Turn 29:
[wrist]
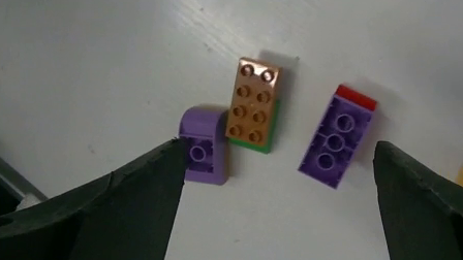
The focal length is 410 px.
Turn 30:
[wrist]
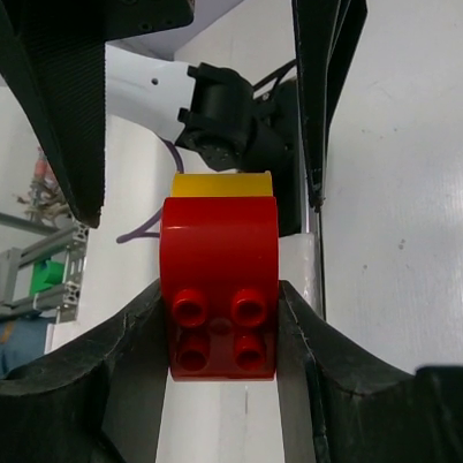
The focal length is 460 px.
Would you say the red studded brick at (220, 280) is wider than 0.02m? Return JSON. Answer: {"estimate": true}
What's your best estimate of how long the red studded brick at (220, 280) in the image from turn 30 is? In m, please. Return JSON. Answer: {"estimate_m": 0.053}
